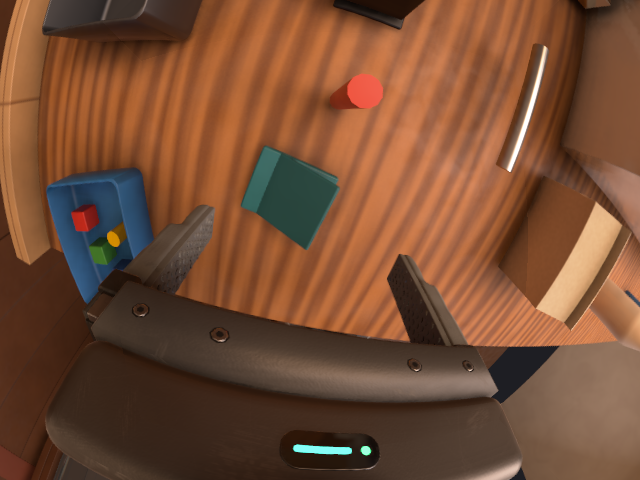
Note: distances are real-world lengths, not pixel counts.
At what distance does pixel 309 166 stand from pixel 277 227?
2.31 inches

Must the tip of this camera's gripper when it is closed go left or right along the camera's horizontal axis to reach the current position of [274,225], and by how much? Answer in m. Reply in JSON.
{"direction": "left", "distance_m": 0.031}

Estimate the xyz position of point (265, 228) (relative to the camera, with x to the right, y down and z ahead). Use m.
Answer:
(-0.052, -0.011, 0.250)

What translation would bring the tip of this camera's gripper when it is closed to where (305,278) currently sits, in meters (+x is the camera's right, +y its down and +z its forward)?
(-0.008, 0.038, 0.127)

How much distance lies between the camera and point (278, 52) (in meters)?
0.176

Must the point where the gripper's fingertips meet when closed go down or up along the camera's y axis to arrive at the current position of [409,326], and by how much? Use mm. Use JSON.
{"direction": "down", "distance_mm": 40}

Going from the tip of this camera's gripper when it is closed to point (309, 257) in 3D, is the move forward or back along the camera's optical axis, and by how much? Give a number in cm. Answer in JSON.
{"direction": "forward", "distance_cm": 11.5}

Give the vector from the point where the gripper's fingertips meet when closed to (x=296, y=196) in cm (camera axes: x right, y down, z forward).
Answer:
(-1.1, -3.8, 5.8)

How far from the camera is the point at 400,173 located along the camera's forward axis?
22.9cm

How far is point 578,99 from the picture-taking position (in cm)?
17.1

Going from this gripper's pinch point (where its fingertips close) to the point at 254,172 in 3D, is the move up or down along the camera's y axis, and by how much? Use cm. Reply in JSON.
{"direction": "up", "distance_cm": 6.1}

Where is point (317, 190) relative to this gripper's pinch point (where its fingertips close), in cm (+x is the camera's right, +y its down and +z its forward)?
(0.6, -4.1, 4.9)

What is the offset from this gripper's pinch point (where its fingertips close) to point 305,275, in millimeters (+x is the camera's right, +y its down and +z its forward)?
(-7, 34, 125)

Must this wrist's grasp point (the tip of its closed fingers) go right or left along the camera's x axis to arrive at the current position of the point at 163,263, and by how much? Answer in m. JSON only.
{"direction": "left", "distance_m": 0.051}

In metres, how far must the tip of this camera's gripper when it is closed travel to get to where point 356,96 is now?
0.086

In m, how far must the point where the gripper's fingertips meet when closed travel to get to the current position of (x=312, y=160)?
0.100

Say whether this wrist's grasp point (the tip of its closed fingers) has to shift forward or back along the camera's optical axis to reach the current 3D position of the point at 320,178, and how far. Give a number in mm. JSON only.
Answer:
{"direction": "forward", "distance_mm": 46}

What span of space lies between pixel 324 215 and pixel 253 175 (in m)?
0.071

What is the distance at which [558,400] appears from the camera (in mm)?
1711

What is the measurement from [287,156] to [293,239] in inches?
2.72
